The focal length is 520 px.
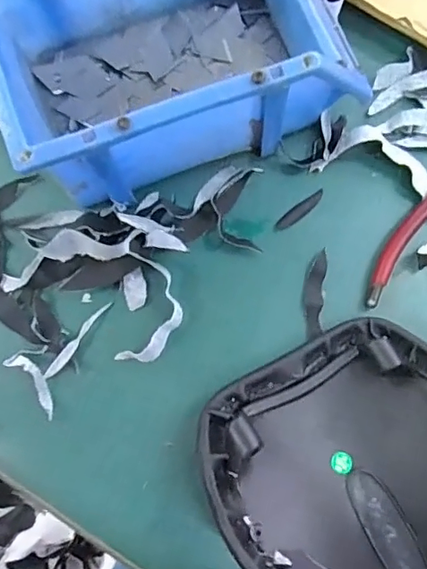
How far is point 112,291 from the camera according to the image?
296 millimetres

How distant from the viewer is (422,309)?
0.28 meters

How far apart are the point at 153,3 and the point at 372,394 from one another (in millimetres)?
257

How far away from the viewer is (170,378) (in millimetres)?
284

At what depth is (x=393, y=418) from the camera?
0.815 feet

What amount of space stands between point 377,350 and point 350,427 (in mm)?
40

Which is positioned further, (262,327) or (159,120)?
(262,327)

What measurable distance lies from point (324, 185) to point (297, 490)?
16.7cm

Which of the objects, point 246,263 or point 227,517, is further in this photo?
point 246,263

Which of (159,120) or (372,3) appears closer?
(159,120)

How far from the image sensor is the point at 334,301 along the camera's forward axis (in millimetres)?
286

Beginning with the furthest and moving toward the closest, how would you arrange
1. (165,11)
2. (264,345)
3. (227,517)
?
(165,11)
(264,345)
(227,517)

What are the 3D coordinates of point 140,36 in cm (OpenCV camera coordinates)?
(-4.3, -14.9, 32.0)

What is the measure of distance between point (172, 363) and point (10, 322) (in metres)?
0.09

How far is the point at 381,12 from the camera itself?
0.30m

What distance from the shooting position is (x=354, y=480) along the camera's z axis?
0.24 metres

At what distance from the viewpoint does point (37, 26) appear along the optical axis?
0.30m

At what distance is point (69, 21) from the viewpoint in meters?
0.30

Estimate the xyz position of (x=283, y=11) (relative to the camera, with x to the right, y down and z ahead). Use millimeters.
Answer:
(41, -157, 300)

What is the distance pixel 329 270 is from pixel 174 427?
0.12 metres

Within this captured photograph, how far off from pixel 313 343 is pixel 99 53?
21.3 centimetres

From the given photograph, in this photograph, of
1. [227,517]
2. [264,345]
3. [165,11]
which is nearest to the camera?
[227,517]

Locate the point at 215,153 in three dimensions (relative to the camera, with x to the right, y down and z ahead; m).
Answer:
(0.002, -0.076, 0.303)
